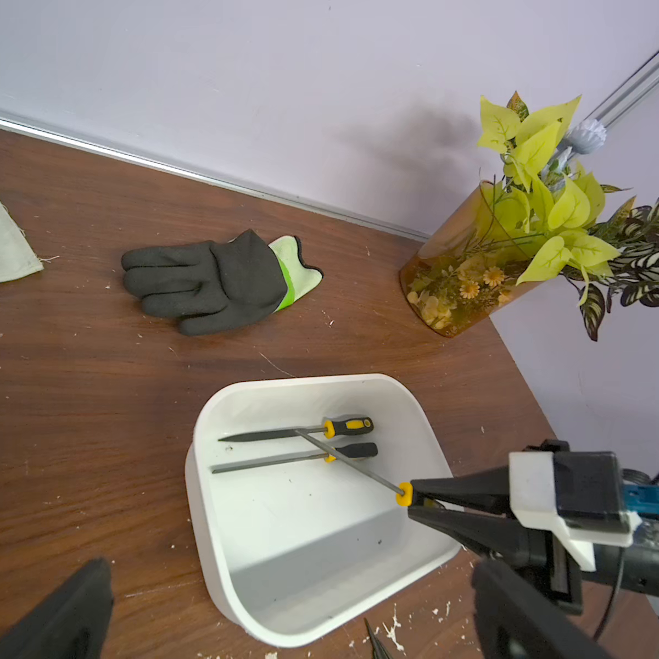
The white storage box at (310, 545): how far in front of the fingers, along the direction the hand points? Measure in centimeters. 15.3 centimetres.
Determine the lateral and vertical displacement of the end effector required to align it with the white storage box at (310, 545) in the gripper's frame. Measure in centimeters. Right: 2.0 centimetres, down: 19.0 centimetres.
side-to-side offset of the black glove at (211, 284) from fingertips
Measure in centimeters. Left: 7.6 centimetres.
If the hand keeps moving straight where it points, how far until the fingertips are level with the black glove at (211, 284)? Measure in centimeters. 30.2 centimetres.
